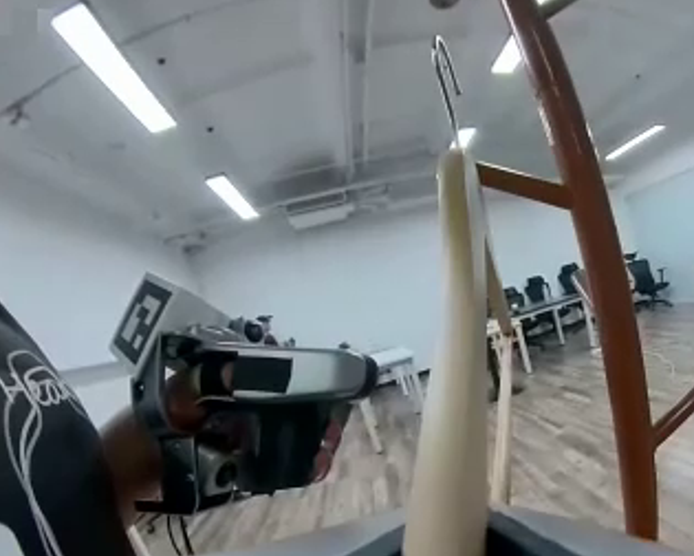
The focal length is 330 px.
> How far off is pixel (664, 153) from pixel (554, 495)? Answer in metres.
Estimated: 6.15m.
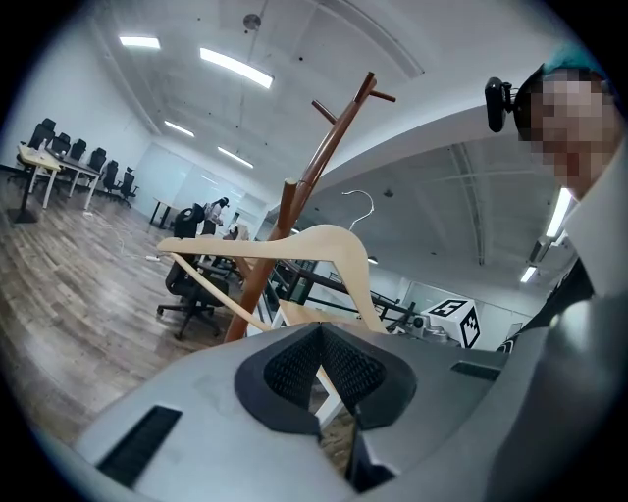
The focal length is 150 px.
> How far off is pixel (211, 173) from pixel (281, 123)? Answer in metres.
Estimated: 3.26m.
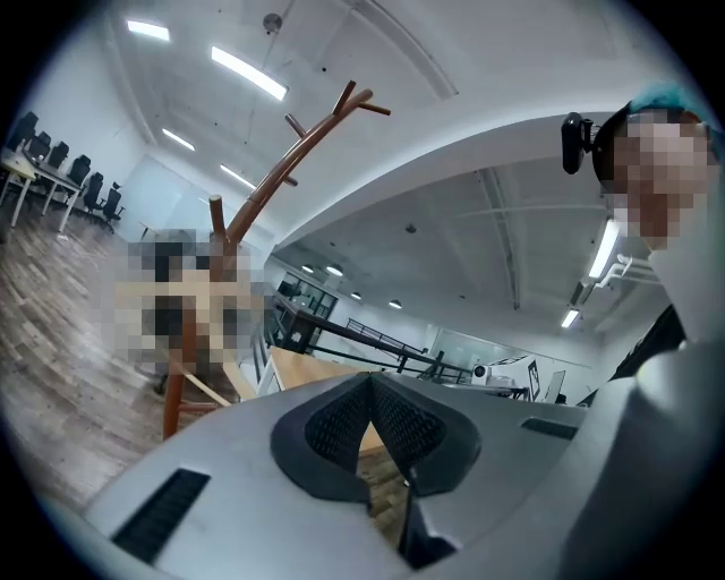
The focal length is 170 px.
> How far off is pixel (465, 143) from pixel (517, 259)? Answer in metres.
Estimated: 3.20m.
